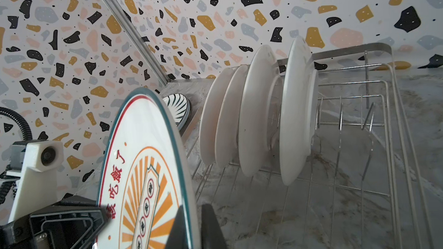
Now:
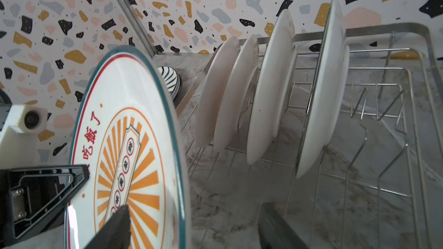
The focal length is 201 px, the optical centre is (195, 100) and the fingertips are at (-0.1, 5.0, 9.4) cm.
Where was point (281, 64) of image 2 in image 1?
[261, 90]
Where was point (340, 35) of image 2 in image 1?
[303, 64]
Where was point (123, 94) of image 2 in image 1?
[143, 133]
